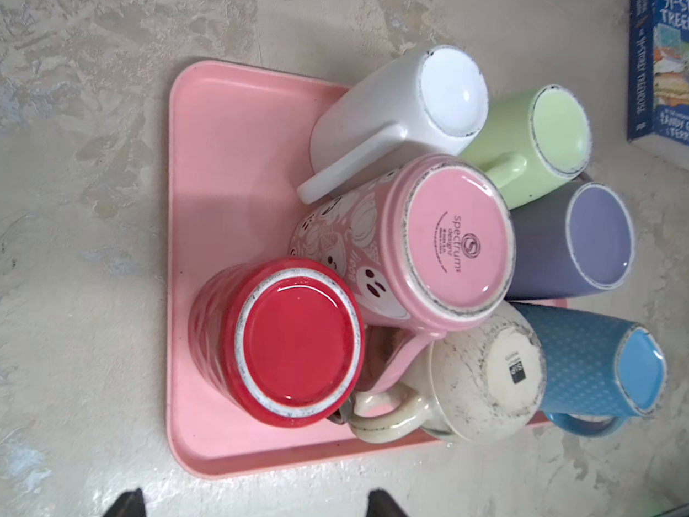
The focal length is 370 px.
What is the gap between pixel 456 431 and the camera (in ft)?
0.832

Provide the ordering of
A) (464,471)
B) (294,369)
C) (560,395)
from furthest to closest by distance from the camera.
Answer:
1. (464,471)
2. (560,395)
3. (294,369)

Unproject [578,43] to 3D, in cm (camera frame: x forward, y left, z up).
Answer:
(50.4, -25.7, 22.9)

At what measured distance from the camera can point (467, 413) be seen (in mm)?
246

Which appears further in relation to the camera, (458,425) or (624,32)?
(624,32)

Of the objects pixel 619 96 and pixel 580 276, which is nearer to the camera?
pixel 580 276

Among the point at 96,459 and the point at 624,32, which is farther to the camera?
the point at 624,32

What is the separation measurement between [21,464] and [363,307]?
219 mm

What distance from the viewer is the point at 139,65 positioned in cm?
23.7

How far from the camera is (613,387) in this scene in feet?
0.920

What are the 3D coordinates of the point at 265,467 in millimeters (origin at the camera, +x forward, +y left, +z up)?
(244, 55, -133)

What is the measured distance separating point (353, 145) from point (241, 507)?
0.245 m

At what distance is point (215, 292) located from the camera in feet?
0.672

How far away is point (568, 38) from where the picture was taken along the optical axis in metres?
0.494

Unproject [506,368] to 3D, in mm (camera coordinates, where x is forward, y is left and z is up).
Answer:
(254, -93, -63)

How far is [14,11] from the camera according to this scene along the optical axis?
0.198 metres

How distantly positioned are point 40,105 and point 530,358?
347 mm

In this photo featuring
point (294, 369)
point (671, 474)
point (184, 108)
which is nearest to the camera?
point (294, 369)

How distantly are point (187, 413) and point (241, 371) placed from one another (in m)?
0.094

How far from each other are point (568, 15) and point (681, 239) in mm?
289

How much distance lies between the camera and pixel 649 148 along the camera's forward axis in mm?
542

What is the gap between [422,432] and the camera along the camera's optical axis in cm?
32.3

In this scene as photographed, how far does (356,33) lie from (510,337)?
0.261 meters
